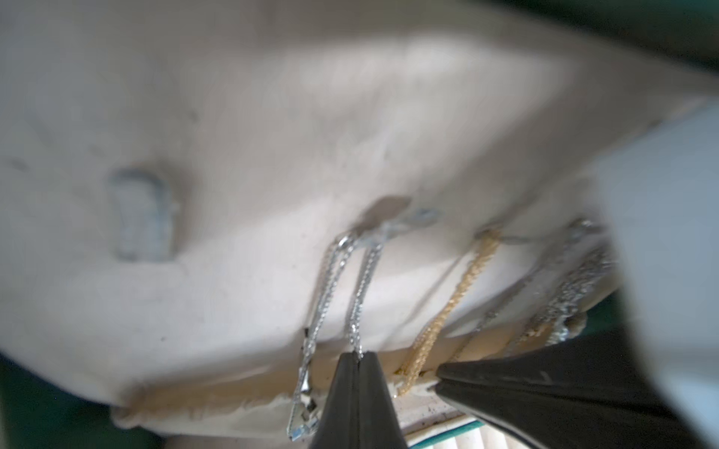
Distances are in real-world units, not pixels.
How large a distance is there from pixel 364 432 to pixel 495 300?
3.09 inches

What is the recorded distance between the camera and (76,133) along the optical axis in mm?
37

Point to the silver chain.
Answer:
(363, 287)

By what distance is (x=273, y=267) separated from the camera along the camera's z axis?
63 mm

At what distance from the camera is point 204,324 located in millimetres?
70

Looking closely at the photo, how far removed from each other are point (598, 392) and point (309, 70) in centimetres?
10.3

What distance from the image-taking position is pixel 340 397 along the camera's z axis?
2.82 inches

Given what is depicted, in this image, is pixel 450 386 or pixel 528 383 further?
pixel 450 386

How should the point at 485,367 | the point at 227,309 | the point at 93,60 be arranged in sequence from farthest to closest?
the point at 485,367 → the point at 227,309 → the point at 93,60

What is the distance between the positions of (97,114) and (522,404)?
0.125m

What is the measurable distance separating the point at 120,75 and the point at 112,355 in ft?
0.234

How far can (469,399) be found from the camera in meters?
0.099

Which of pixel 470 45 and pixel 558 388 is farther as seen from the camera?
pixel 558 388

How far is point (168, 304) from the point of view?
0.200 ft

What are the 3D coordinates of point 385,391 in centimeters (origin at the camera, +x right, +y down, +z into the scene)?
(0.8, 4.6, 7.4)

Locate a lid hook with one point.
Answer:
(412,219)

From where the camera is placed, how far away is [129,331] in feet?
0.208

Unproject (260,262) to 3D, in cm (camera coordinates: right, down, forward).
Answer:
(-2.3, 0.9, 6.0)

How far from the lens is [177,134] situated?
39mm
